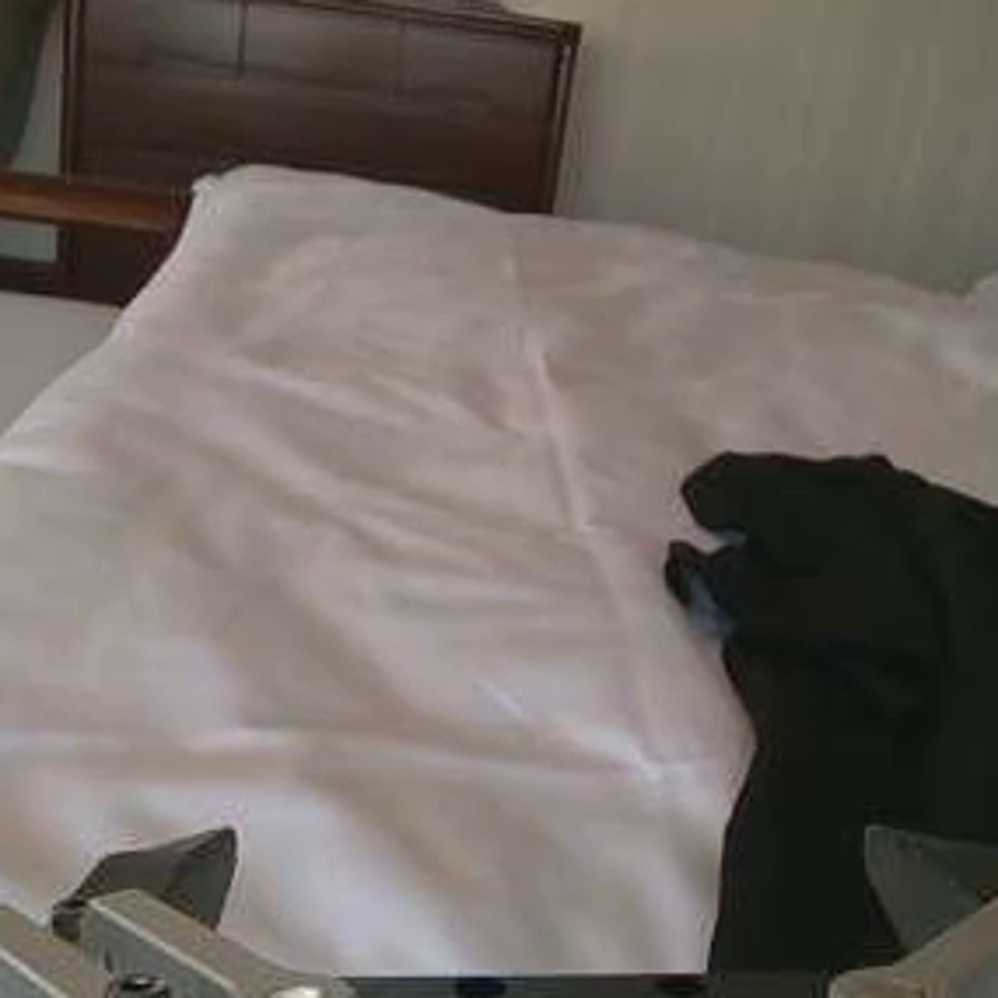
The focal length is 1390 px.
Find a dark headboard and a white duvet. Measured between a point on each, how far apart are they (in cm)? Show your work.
Dark headboard: at (204, 68), depth: about 311.6 cm
White duvet: at (299, 576), depth: about 55.4 cm
Offset across the image: about 121.5 cm
Depth offset = 311.6 - 55.4 = 256.2 cm
Total distance = sqrt(offset across the image^2 + depth offset^2) = sqrt(121.5^2 + 256.2^2) = 283.6 cm
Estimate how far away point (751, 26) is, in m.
3.603
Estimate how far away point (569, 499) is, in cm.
68.5
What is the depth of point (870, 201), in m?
3.777
